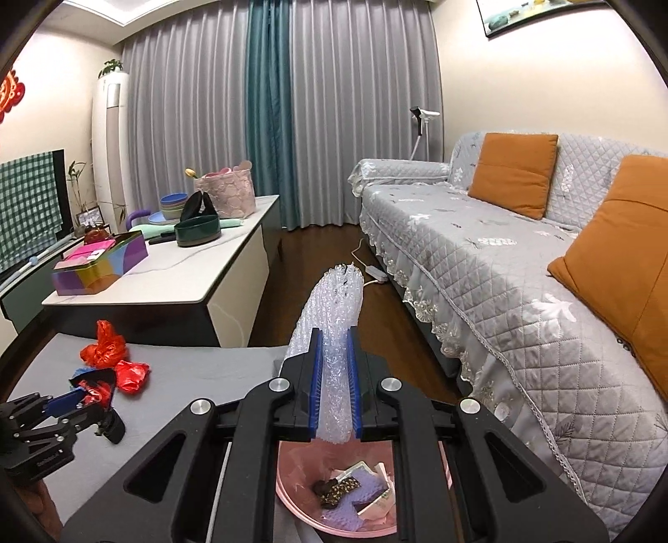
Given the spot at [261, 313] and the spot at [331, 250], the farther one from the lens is the spot at [331, 250].
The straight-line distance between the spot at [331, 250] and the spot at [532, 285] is 143.3 cm.
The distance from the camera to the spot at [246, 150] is 189.1 cm.
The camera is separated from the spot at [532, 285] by 34.9 cm.
